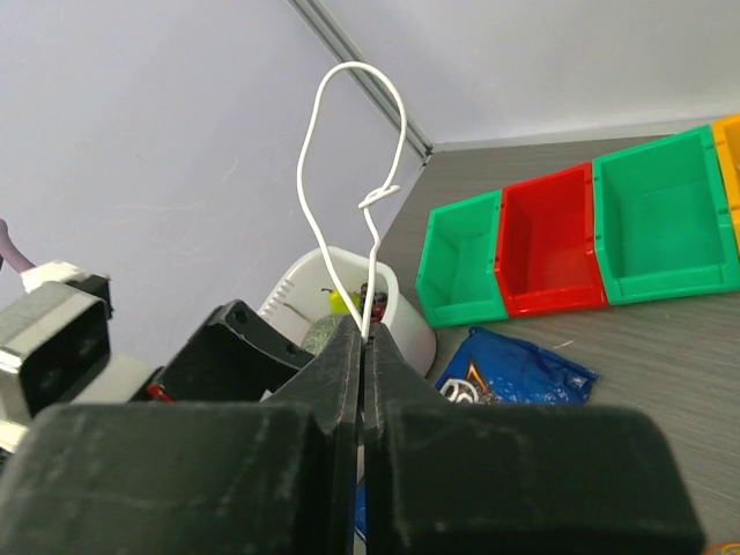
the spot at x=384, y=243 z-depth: 35 inches
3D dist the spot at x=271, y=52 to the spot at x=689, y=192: 26 inches
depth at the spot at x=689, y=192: 21 inches
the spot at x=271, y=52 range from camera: 30 inches
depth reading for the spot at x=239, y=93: 29 inches
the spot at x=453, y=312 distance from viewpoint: 25 inches
